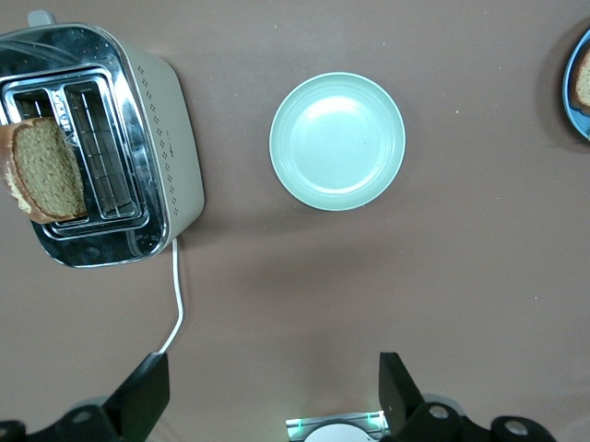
In a per-half count of items, which half's total, right or left, does the toaster not add to?
Right
Suppose a camera move to centre the toaster is too small. Which side of centre will the toaster still be on, right or left?
Left
